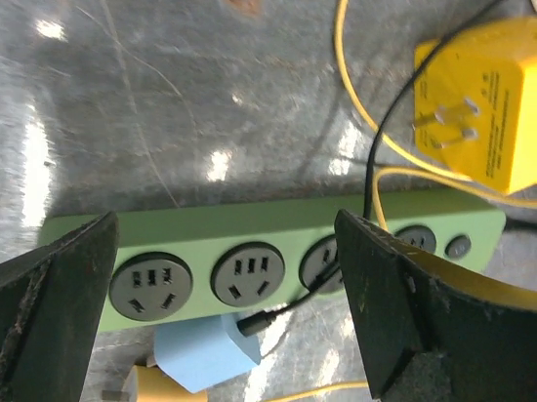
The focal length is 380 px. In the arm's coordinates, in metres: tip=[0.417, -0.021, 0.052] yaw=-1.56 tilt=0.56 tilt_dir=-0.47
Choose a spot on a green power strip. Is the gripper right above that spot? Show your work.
Green power strip: at (197, 235)
Spot straight below the gripper: (202, 176)
Offset right in the image ~ -0.008 m
Offset up in the image ~ -0.018 m
Image right, in the arm's axes = (cos(yaw), sin(yaw)) = (cos(-1.56), sin(-1.56)) = (0.011, -1.000)
Image up, in the arm's axes = (-sin(yaw), cos(yaw)) = (1.000, 0.011)
Move = offset right * image right + offset up * image up = -0.008 * (0.011, -1.000) + (-0.018) * (1.000, 0.011) = (-0.018, 0.008) m
Target = tip + move = (0.417, -0.021) + (-0.018, 0.008) = (0.399, -0.013) m
Distance to move = sqrt((-0.018)**2 + 0.008**2) = 0.01970 m
Lined up (within 0.02 m)? 0.01970 < 0.02, so yes
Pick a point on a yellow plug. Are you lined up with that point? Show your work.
Yellow plug: at (475, 123)
Spot straight below the gripper: (202, 176)
Offset right in the image ~ 0.115 m
Offset up in the image ~ 0.028 m
Image right, in the arm's axes = (cos(yaw), sin(yaw)) = (cos(-1.56), sin(-1.56)) = (0.011, -1.000)
Image up, in the arm's axes = (-sin(yaw), cos(yaw)) = (1.000, 0.011)
Move = offset right * image right + offset up * image up = 0.115 * (0.011, -1.000) + 0.028 * (1.000, 0.011) = (0.029, -0.115) m
Target = tip + move = (0.417, -0.021) + (0.029, -0.115) = (0.446, -0.136) m
Distance to move = sqrt(0.029**2 + (-0.115)**2) = 0.119 m
Lined up (within 0.02 m)? 0.119 >= 0.02, so no
